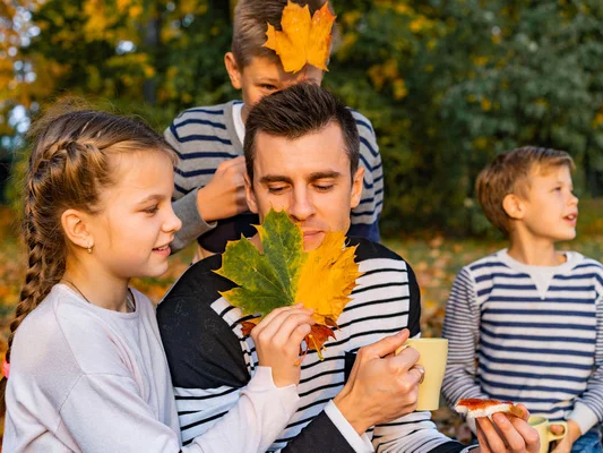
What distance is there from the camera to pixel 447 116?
38.1 ft

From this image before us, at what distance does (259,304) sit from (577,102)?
32.8ft

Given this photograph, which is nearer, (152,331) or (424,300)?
(152,331)

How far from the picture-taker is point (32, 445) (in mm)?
1854

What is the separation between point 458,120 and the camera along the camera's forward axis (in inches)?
443

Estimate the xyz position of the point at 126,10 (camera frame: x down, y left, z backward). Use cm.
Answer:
(-340, 277, -1165)

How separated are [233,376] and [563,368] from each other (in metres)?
1.75

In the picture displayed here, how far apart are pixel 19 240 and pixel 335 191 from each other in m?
1.02

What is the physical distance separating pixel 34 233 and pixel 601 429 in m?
2.84

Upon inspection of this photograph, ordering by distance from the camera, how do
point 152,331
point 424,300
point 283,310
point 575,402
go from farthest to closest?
1. point 424,300
2. point 575,402
3. point 152,331
4. point 283,310

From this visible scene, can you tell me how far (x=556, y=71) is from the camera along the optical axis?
10681 millimetres

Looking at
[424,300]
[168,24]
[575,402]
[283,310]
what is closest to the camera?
[283,310]

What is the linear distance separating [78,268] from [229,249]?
0.45 meters

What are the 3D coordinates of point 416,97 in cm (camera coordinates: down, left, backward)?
(-223, -200, -1289)

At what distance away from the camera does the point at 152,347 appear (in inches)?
81.5

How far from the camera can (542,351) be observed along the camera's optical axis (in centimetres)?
326

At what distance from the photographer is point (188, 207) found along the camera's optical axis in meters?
2.68

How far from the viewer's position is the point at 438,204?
13.1 metres

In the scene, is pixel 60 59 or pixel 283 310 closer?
pixel 283 310

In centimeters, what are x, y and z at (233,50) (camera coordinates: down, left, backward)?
(-69, 27, -291)

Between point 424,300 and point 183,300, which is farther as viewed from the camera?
point 424,300

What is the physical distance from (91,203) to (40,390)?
502mm

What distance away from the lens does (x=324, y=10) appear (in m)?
2.57
